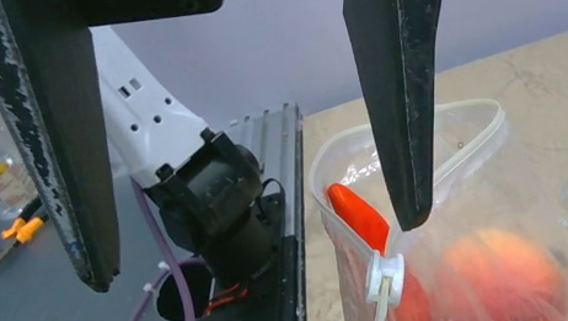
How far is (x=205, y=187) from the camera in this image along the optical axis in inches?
17.83

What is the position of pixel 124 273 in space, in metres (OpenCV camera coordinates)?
(-0.173, 0.126, 0.620)

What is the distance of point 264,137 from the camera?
0.741m

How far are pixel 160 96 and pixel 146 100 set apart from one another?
11mm

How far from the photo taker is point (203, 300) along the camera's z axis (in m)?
0.531

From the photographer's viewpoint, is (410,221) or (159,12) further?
(159,12)

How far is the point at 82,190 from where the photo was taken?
115 millimetres

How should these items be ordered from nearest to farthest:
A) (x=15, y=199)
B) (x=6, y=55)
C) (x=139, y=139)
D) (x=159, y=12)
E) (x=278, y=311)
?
(x=6, y=55)
(x=159, y=12)
(x=139, y=139)
(x=278, y=311)
(x=15, y=199)

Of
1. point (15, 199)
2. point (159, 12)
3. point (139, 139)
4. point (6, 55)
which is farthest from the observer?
point (15, 199)

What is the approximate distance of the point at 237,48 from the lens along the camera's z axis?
0.735 m

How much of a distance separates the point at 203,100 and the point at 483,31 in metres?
0.393

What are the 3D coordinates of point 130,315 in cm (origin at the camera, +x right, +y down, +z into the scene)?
(-15.3, 15.8, 56.4)

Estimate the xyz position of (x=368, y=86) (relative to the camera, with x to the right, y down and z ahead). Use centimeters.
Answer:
(2.2, -1.9, 14.0)

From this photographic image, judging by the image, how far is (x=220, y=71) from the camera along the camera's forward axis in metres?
0.756

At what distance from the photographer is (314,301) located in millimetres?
484

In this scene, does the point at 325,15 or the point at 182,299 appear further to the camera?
the point at 325,15

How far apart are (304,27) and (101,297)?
402 mm

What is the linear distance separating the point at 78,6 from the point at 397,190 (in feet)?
0.322

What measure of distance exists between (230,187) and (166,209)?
0.054 m

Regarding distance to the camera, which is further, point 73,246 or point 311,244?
point 311,244

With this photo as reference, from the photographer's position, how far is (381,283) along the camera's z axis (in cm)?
14.0

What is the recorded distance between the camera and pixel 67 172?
11.2 cm

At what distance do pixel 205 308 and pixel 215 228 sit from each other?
11.0cm
